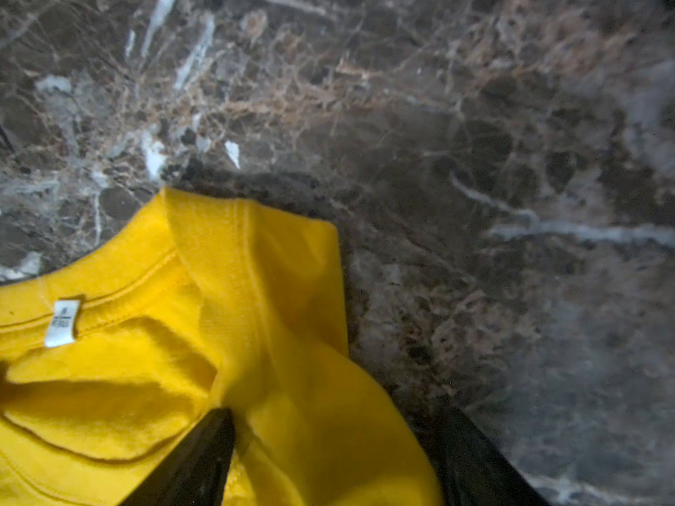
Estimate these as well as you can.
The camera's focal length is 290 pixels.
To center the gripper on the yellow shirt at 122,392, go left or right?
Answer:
left
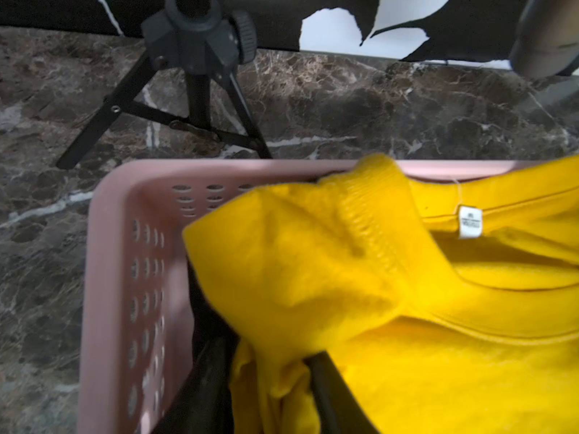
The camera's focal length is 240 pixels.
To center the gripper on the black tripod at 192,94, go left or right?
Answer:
left
